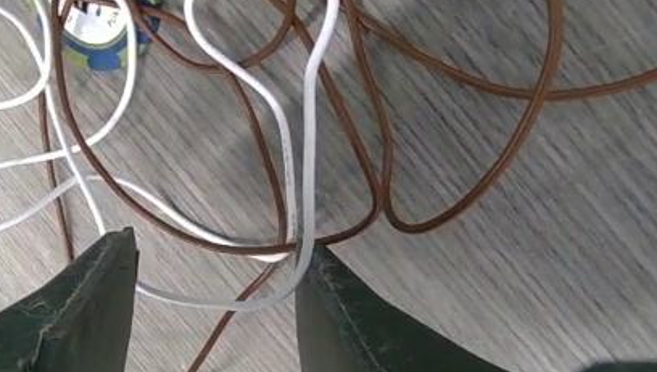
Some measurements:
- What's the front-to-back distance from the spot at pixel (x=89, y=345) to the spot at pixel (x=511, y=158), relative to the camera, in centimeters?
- 4 cm
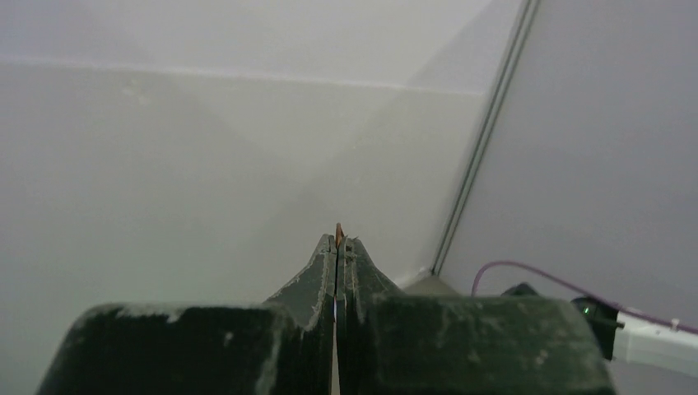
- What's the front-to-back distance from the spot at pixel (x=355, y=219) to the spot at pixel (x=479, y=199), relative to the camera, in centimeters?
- 21 cm
